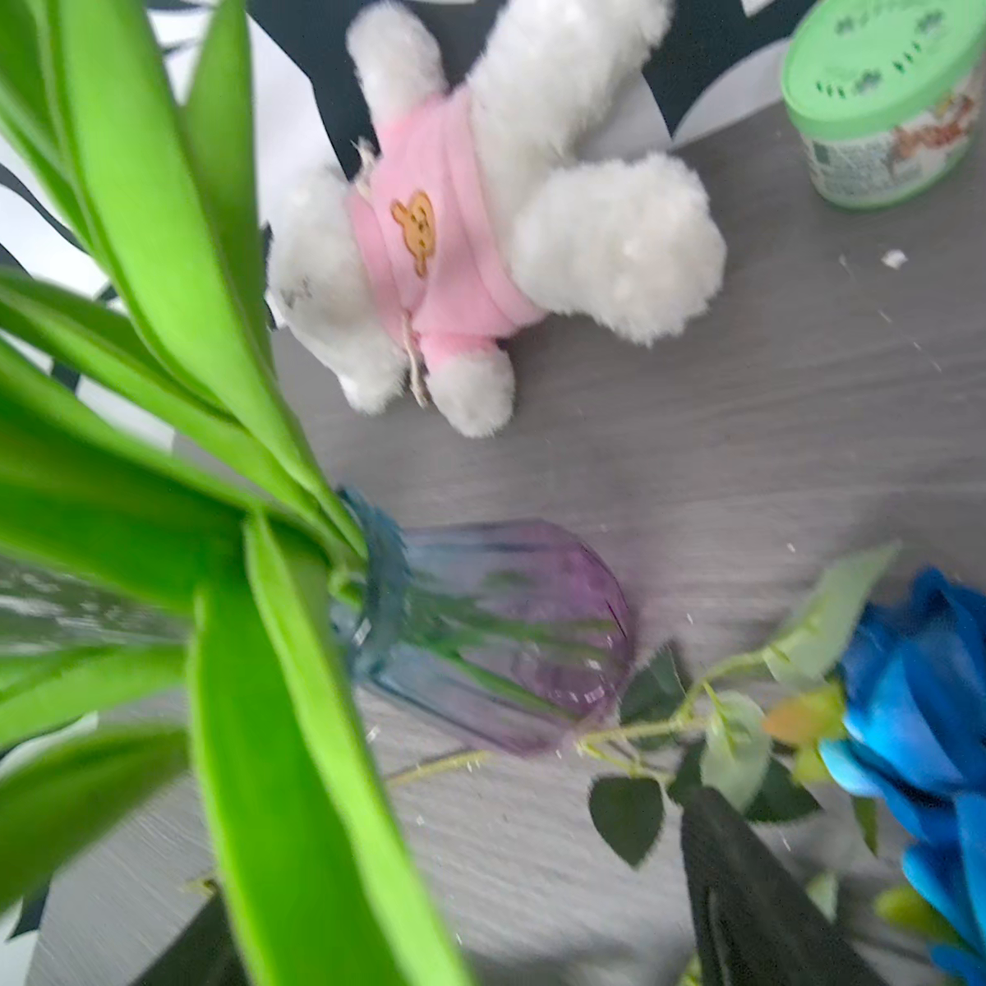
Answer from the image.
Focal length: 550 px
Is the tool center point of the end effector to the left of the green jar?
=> yes
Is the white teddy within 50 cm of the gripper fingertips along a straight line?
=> yes
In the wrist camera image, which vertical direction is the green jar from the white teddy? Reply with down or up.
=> up
